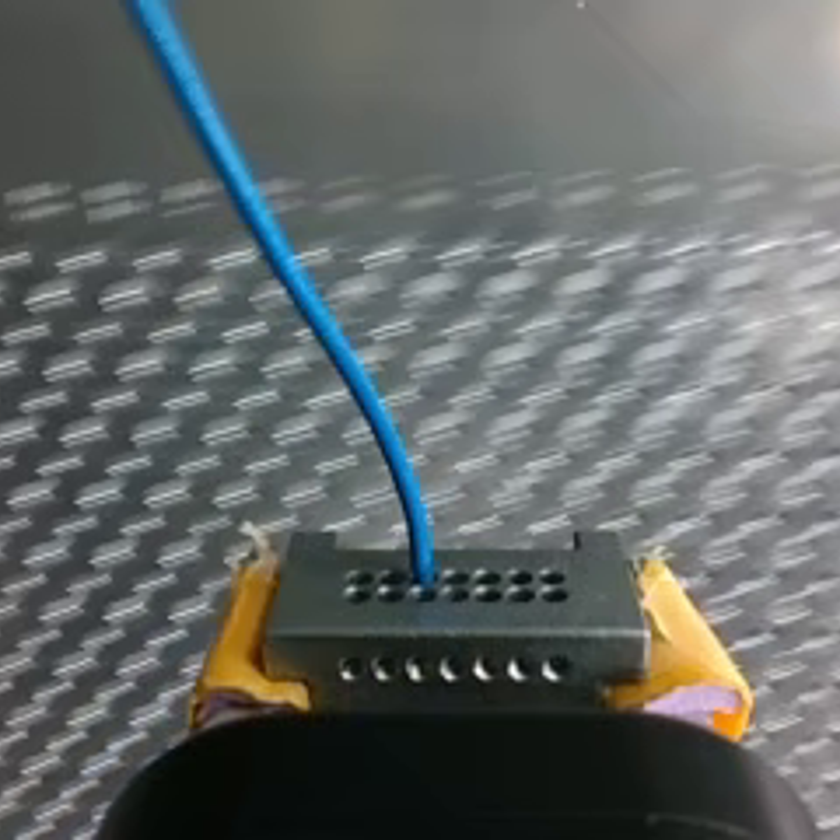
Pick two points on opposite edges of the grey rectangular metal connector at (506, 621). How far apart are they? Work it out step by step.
Real size ≈ 4.0 cm
Opposite edges: (271, 621), (642, 621)
Size in the image = 642 - 271 = 371 px
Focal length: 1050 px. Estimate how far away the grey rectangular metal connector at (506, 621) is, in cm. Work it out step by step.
Depth = focal length * real size / size in the image = 1050 * 4.0 / 371 = 11.3 cm
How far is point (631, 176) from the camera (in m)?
0.263
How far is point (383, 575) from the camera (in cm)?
12.3
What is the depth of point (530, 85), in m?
0.255
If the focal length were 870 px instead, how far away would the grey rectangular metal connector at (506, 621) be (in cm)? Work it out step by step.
Depth = focal length * real size / size in the image = 870 * 4.0 / 371 = 9.4 cm
